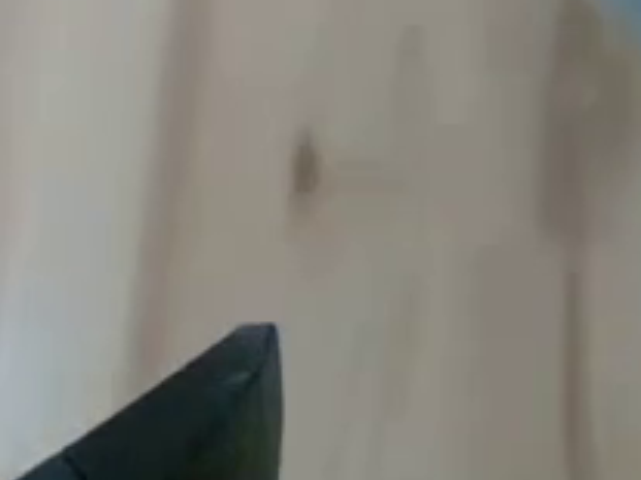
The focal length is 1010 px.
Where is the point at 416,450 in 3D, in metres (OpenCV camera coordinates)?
(0.022, 0.047, 0.228)

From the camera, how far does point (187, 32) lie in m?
0.283

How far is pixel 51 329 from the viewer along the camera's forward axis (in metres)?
0.279

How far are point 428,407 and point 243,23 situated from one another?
0.386 ft

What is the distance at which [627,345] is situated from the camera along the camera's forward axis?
21.3cm

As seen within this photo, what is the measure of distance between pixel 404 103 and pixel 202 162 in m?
0.058

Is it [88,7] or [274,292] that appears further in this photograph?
[88,7]

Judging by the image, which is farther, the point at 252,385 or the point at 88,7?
the point at 88,7

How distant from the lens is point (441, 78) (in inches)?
9.69

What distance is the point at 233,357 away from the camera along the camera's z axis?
98 millimetres

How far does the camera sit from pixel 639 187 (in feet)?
0.719

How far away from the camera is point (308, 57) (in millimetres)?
264

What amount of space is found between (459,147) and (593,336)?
56mm

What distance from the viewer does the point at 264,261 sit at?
0.256m

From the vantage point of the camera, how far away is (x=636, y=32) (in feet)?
0.746

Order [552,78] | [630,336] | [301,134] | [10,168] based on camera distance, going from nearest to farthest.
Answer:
[630,336] → [552,78] → [301,134] → [10,168]

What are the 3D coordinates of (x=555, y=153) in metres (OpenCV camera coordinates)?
(0.055, -0.020, 0.229)

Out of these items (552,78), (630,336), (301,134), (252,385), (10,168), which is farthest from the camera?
(10,168)

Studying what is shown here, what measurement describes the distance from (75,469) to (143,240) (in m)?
0.201

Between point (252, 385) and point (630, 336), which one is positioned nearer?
point (252, 385)

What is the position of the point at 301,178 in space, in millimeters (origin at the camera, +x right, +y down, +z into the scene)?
(-4, -16, 257)

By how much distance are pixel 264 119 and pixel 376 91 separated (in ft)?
0.104

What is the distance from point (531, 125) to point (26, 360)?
0.490ft
